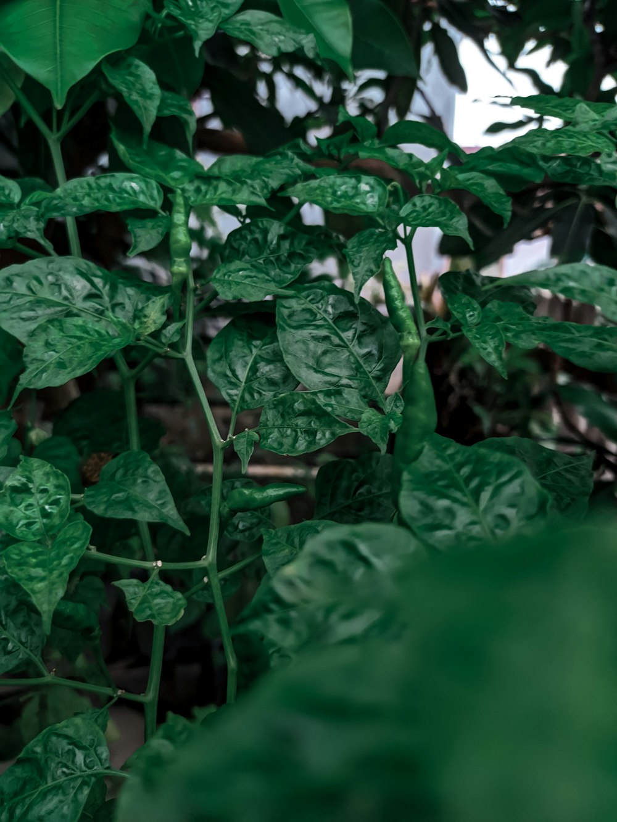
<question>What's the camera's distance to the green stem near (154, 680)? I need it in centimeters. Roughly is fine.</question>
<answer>44cm</answer>
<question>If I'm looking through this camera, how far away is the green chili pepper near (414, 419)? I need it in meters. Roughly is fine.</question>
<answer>0.37m</answer>
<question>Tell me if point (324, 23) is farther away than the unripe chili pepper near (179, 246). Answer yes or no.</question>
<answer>Yes</answer>
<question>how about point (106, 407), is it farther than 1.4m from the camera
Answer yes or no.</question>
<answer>No</answer>
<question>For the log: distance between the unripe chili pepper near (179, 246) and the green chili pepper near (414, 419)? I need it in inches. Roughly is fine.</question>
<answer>6in</answer>
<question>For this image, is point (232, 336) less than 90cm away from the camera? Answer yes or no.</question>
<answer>Yes</answer>
